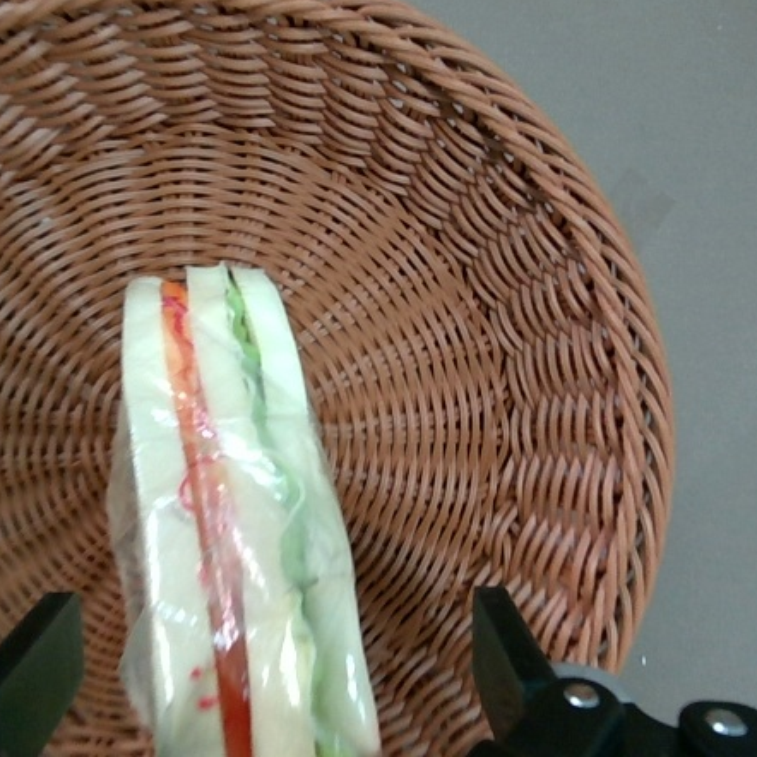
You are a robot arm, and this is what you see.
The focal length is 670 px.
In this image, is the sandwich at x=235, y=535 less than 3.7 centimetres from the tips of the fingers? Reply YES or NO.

YES

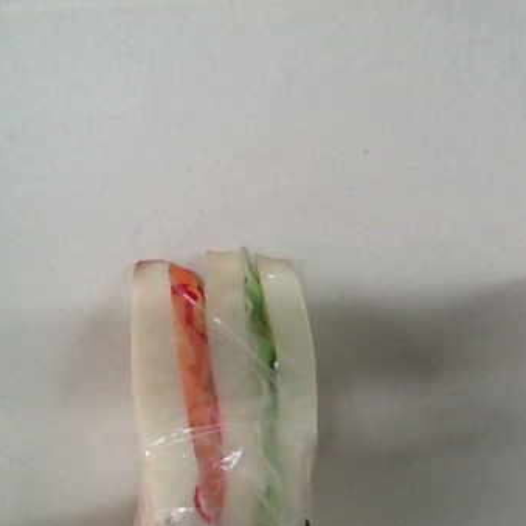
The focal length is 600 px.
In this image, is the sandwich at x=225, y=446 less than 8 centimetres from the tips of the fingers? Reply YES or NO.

YES

